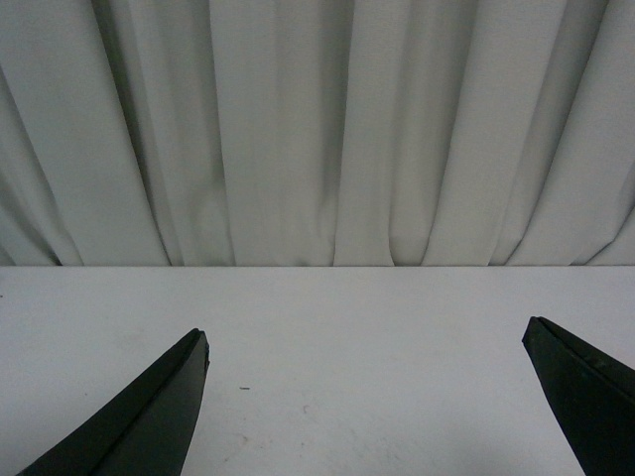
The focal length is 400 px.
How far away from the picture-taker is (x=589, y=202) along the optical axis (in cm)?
49.3

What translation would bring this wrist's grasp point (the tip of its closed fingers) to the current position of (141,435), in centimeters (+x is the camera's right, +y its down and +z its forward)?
(-3.9, 1.2, -3.1)

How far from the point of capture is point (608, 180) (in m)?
0.473

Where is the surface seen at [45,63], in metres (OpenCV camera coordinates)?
(-0.285, -0.187, 0.409)

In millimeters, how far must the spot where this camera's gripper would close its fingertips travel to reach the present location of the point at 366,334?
371

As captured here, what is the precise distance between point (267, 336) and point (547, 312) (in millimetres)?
344

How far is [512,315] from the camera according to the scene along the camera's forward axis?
48.1 cm

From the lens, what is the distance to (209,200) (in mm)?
521

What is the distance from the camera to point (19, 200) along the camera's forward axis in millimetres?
532

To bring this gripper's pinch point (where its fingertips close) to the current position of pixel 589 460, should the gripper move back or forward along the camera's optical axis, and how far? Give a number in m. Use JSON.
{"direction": "back", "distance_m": 0.020}

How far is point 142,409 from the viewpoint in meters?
0.070

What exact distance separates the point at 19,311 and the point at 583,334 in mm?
694

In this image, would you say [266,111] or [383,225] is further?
[383,225]

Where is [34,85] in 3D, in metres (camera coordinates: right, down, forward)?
(-0.306, -0.170, 0.422)

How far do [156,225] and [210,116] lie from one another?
7.34 inches

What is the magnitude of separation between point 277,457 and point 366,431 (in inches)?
3.20

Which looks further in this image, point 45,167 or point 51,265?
point 51,265

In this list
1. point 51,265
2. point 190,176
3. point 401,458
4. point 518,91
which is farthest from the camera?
point 51,265

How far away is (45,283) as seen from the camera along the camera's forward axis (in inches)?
21.91

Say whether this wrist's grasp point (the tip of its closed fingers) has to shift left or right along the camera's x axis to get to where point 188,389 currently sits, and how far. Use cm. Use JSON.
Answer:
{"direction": "left", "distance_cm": 3.6}

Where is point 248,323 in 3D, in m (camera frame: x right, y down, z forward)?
(-0.084, 0.098, 0.478)

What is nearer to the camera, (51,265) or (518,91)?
(518,91)

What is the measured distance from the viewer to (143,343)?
453 millimetres

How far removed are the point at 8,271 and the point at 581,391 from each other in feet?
2.364

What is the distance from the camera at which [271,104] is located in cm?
42.7

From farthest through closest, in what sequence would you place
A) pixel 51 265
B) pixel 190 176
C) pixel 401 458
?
pixel 51 265 > pixel 190 176 > pixel 401 458

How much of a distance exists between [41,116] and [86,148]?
5.4 centimetres
